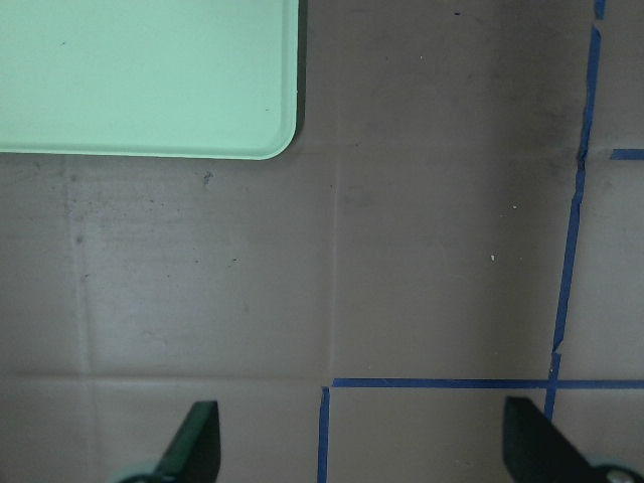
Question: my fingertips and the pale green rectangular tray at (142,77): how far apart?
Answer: My estimate: 36.8 centimetres.

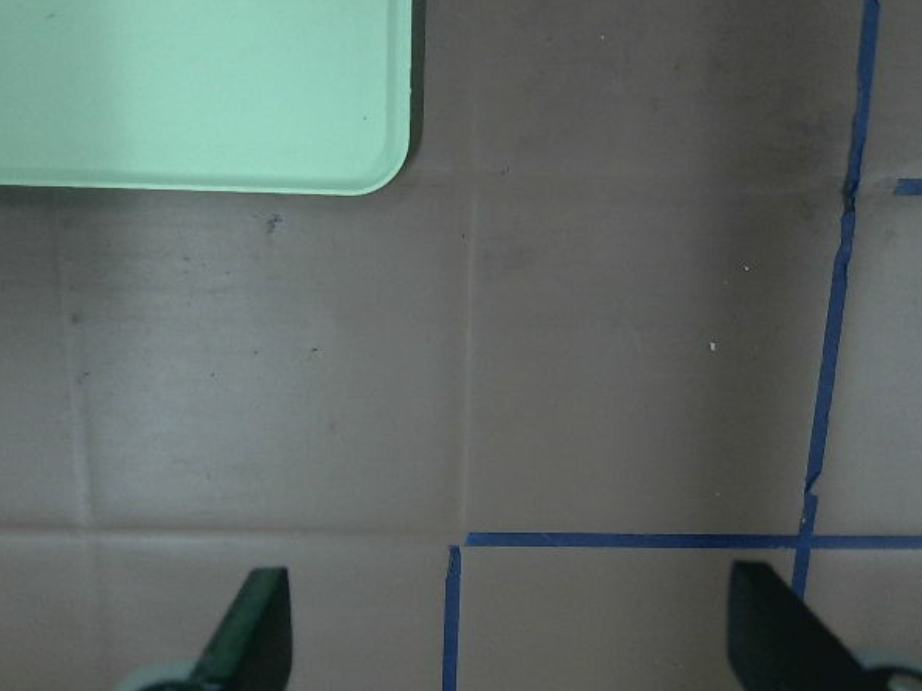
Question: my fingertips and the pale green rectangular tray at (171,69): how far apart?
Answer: My estimate: 36.9 centimetres.

